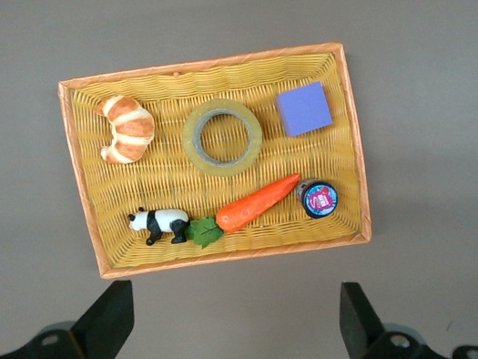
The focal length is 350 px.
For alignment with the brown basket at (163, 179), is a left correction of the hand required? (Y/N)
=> Y.
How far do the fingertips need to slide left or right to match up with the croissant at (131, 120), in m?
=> Left by 0.169m.
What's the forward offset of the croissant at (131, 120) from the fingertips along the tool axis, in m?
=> About 0.340m.
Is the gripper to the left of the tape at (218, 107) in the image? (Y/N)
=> N.
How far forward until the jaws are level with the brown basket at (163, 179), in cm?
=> About 38.8cm.
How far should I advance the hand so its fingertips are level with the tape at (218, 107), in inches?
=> About 13.5in.
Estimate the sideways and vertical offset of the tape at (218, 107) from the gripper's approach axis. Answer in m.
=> Left by 0.047m, then up by 0.120m.
